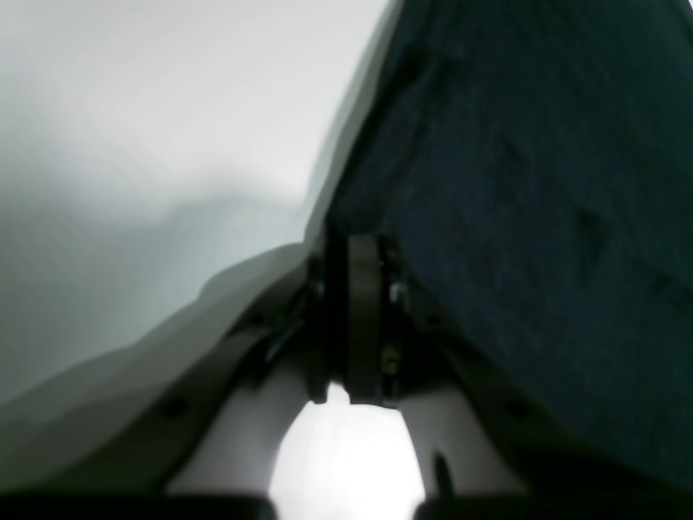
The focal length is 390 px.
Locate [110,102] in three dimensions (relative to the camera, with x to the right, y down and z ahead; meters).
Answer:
(-0.064, -0.043, 0.106)

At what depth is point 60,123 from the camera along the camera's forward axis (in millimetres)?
102

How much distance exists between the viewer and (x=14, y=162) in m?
0.097

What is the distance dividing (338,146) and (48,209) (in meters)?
0.086

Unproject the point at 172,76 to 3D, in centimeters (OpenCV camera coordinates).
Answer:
(-5.0, -5.3, 11.3)

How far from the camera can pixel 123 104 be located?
107mm

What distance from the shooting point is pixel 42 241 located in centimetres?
9.9

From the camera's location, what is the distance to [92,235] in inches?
4.05

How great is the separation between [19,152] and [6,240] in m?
0.022

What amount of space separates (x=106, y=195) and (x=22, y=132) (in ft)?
0.079

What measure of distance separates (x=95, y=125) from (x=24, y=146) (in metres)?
0.017

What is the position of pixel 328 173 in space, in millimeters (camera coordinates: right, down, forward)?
(-6, -29, 134)

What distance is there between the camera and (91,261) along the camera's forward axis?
0.102 meters

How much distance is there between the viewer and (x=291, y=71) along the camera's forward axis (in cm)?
13.0

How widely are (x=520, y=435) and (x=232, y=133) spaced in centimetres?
10.8

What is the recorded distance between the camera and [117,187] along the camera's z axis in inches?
4.15

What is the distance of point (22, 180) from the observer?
0.098 metres

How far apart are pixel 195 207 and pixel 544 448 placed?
10.1 centimetres
